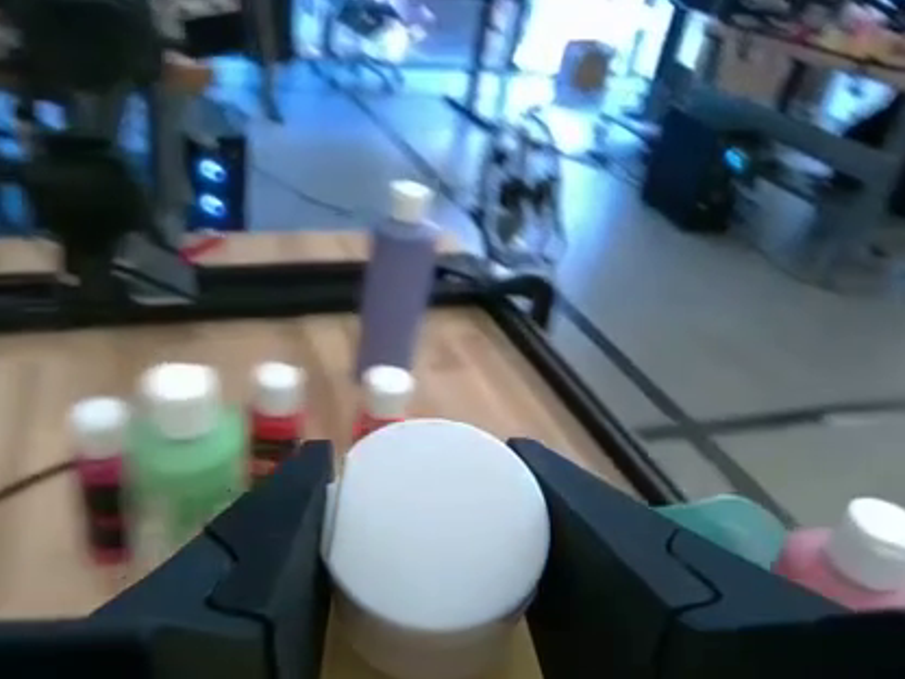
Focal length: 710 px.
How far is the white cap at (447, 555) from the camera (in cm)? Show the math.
True size ~ 2.6 cm
Opposite edges: (329, 534), (541, 572)
Size in the image = sqrt((541 - 329)**2 + (572 - 534)**2) = 215 px
Depth = focal length * true size / size in the image = 710 * 2.6 / 215 = 8.6 cm
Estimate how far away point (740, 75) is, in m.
3.36
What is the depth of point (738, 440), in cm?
199.4
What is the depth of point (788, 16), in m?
3.20
